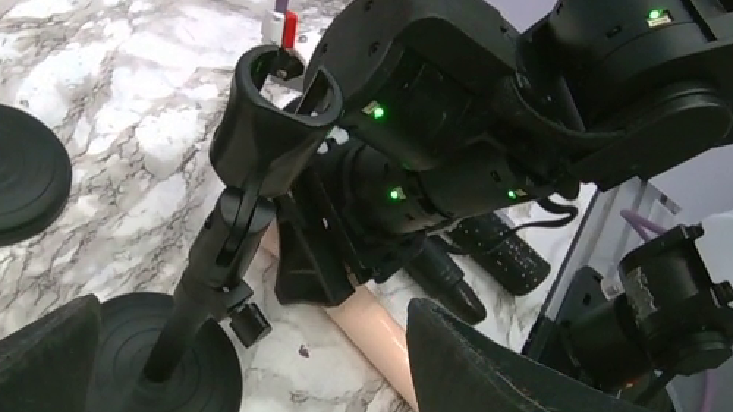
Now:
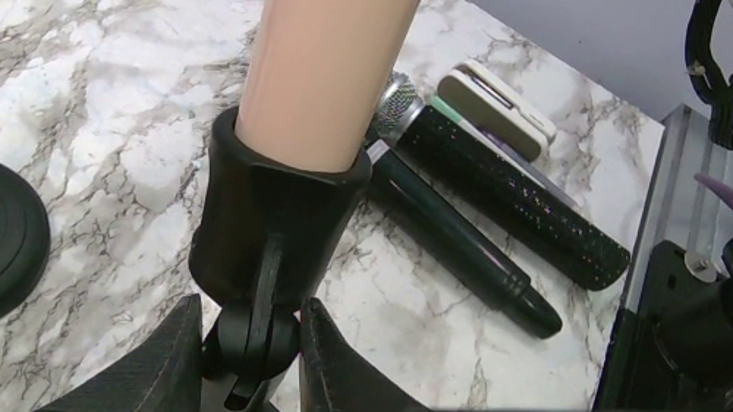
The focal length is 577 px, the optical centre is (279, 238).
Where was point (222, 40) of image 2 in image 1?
[230, 50]
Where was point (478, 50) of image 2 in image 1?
hidden
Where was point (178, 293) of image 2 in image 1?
[170, 244]
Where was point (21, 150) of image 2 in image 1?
[54, 113]
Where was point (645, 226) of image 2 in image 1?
[572, 254]
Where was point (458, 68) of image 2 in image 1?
hidden
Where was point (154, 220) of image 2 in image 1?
[157, 185]
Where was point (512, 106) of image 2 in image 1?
hidden
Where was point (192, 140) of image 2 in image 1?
[196, 126]
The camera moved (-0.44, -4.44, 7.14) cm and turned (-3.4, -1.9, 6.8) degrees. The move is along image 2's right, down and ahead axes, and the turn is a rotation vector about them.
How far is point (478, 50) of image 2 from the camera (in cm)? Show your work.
Same point in image 1: hidden, so can't triangulate
Depth by eye: about 55.7 cm
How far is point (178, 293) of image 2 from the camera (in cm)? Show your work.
Same point in image 1: (170, 244)
Lens distortion: small
Without the rotation = (170, 244) rotated by (3.4, 1.9, -6.8) degrees = (189, 222)
Disparity in y = 222 - 293 = -71 px
Pixels from centre = 222 - 238 = -16 px
Depth = (focal length * move down - pixels from centre * move ahead) / disparity = (577 * (-4.44) - (-16) * 7.14) / (-71) = (-2561.88 - (-114.24)) / (-71) = -2447.64 / (-71) = 34.5 cm
